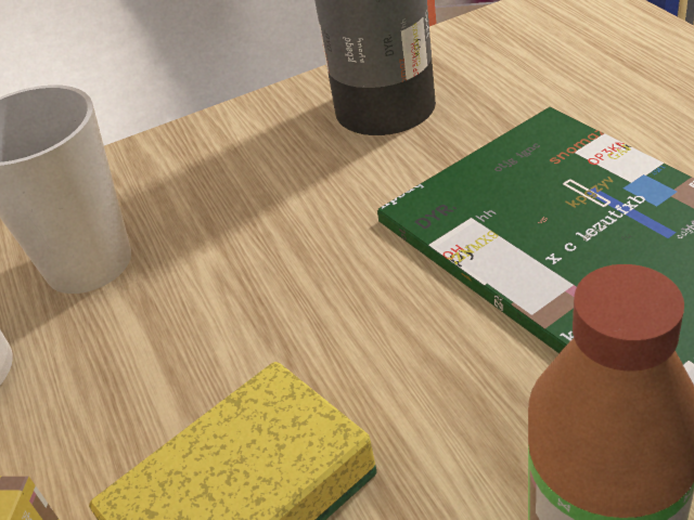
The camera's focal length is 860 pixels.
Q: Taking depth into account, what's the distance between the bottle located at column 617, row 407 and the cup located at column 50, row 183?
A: Roughly 34.1 centimeters.
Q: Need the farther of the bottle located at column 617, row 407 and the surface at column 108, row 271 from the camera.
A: That's the surface at column 108, row 271.
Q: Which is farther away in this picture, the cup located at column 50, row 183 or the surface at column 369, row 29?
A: The surface at column 369, row 29 sits farther back.
